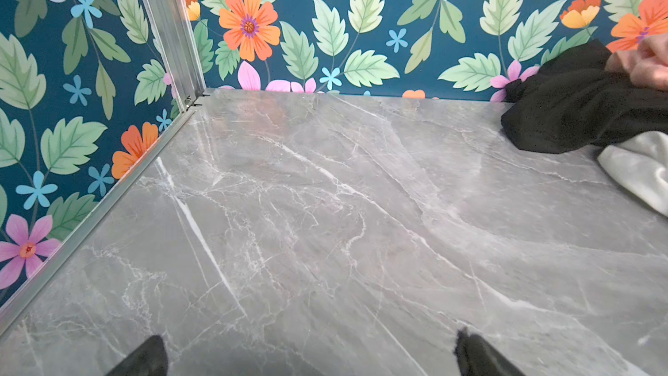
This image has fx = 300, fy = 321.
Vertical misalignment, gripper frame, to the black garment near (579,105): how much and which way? 17 millimeters up.
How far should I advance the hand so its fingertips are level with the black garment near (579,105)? ~247 millimeters.
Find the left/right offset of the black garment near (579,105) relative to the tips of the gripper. 280 millimeters right.
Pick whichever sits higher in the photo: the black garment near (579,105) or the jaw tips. The black garment near (579,105).
